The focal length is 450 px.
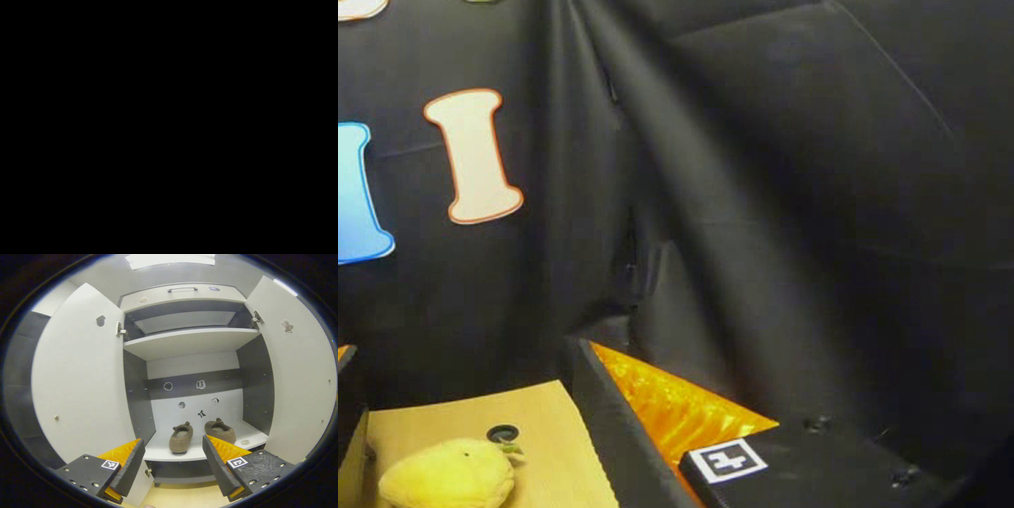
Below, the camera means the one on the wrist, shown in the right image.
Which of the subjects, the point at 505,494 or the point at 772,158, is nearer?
the point at 505,494

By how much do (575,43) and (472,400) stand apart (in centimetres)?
91.5

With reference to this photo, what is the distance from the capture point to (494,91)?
80.4 cm

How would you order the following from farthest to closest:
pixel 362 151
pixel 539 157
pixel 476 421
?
pixel 539 157 > pixel 476 421 > pixel 362 151

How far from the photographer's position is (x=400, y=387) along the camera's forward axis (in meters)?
0.799

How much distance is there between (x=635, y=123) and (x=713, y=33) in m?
0.298

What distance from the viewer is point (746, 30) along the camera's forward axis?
57.8 centimetres

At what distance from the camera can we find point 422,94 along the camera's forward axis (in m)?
0.701

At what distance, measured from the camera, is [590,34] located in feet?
2.840

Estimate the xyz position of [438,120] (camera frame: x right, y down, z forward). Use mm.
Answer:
(-466, -302, 736)

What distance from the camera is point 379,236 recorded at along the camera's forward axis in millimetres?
657

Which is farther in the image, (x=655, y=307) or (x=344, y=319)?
(x=655, y=307)

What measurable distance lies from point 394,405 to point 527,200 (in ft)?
2.054

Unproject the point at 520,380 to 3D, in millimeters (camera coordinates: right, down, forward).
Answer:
(-350, 367, 1010)

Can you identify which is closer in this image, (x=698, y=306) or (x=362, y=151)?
(x=362, y=151)

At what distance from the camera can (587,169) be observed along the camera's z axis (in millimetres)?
934

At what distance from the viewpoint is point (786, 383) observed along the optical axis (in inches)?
28.14

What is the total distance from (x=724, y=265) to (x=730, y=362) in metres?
0.220

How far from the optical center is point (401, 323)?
77.1cm

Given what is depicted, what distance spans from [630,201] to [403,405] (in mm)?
738

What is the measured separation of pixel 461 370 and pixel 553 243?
0.401 meters

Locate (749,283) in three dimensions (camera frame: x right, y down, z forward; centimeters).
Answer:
(13.1, 5.8, 74.7)

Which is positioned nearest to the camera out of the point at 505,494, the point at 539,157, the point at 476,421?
the point at 505,494
